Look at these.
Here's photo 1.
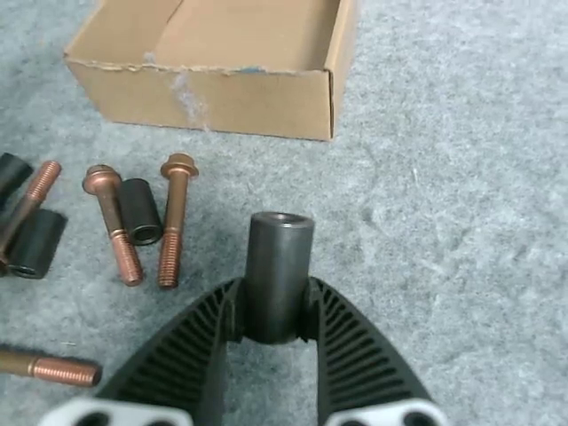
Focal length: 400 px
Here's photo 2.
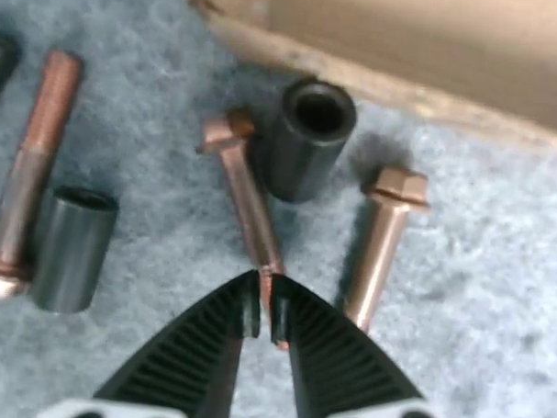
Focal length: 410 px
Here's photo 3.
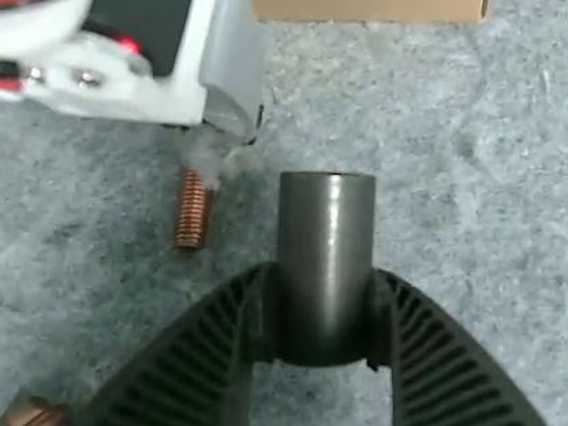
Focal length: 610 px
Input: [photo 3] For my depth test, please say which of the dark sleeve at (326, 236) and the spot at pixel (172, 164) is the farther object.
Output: The spot at pixel (172, 164).
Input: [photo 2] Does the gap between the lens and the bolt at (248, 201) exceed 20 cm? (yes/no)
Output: No.
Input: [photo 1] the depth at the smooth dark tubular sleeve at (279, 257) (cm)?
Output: 11.6 cm.
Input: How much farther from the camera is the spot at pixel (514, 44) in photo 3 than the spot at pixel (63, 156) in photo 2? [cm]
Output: 7.3 cm.
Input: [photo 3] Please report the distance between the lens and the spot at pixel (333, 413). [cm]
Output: 17.0 cm.
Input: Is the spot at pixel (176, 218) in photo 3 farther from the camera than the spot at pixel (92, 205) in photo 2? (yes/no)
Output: Yes.
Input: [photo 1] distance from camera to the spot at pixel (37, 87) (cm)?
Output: 29.1 cm.
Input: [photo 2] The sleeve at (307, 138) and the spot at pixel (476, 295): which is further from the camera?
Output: The spot at pixel (476, 295).
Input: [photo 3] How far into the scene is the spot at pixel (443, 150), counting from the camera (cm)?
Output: 19.3 cm.
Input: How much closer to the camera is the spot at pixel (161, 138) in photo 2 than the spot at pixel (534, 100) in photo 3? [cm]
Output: 6.8 cm.
